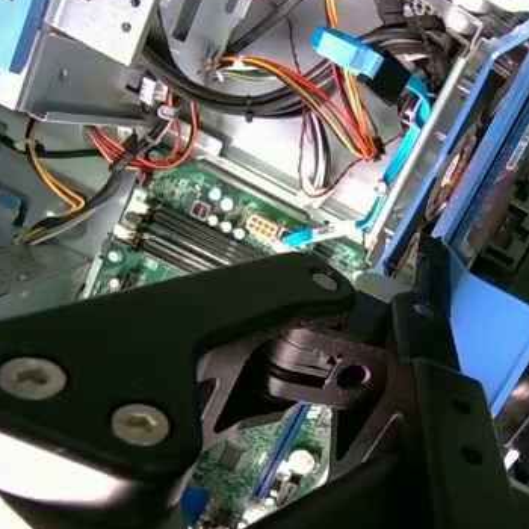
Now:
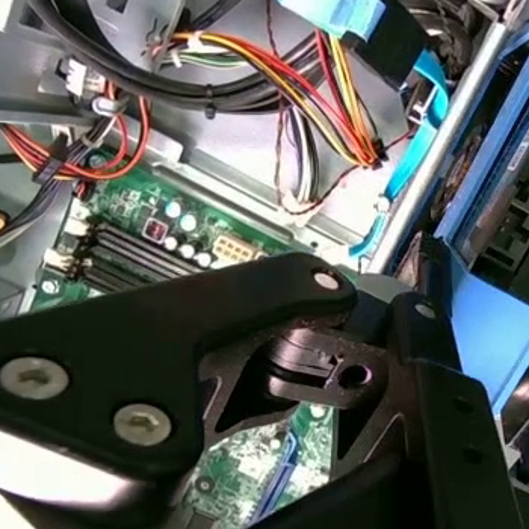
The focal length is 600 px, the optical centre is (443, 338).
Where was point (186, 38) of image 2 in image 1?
[232, 61]
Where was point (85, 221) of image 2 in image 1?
[145, 202]
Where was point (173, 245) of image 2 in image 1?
[214, 222]
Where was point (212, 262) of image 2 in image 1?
[245, 236]
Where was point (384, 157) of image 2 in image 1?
[383, 152]
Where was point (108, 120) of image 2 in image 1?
[166, 123]
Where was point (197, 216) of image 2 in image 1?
[233, 199]
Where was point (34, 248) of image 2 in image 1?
[101, 225]
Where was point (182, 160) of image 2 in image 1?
[221, 155]
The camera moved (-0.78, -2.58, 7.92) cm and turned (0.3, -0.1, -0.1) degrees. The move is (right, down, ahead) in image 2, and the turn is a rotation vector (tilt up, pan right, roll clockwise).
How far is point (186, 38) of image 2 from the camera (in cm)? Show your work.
In image 1: (232, 61)
Lens distortion: small
Corrected for the turn = (232, 61) rotated by (-0.3, 0.1, 0.1) degrees = (234, 65)
Shift in x = 234 - 186 = 48 px
Pixels from centre = 234 - 443 = -209 px
Depth = (focal length * move right - pixels from centre * move ahead) / shift = (600 * (-0.78) - (-209) * 7.92) / 48 = (-468 - (-1655.28)) / 48 = 1187.28 / 48 = 24.7 cm
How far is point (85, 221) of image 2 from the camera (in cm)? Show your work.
In image 1: (145, 202)
Lens distortion: small
Corrected for the turn = (145, 202) rotated by (-0.3, 0.1, 0.1) degrees = (147, 205)
Shift in x = 147 - 85 = 62 px
Pixels from centre = 147 - 443 = -296 px
Depth = (focal length * move right - pixels from centre * move ahead) / shift = (600 * (-0.78) - (-296) * 7.92) / 62 = (-468 - (-2344.32)) / 62 = 1876.32 / 62 = 30.3 cm
